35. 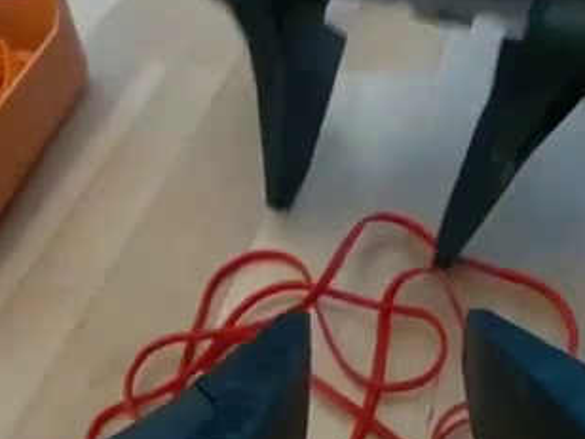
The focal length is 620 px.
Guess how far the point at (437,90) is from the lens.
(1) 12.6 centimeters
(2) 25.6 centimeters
(2)

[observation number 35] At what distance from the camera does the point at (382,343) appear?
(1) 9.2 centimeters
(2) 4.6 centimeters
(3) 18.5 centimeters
(3)

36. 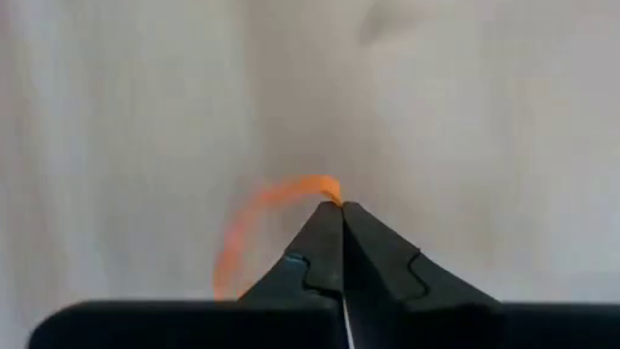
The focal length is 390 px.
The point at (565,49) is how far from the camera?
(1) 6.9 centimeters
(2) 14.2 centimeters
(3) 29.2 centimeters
(2)

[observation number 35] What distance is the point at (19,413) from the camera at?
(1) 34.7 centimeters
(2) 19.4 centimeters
(2)

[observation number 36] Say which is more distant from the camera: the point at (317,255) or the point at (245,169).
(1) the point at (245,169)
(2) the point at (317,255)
(1)

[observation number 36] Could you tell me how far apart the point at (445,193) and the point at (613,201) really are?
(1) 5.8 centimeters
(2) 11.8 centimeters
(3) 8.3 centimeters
(1)

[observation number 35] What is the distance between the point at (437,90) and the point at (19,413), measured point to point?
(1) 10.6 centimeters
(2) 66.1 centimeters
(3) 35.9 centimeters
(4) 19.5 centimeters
(4)

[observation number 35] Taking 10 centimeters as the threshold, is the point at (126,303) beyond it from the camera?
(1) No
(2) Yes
(2)

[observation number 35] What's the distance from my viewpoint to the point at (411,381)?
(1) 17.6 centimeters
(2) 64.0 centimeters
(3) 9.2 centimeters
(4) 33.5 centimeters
(1)

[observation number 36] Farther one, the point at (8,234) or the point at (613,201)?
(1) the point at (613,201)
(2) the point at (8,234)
(2)

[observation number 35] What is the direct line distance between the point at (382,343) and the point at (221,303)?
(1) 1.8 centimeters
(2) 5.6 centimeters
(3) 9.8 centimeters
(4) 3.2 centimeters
(2)

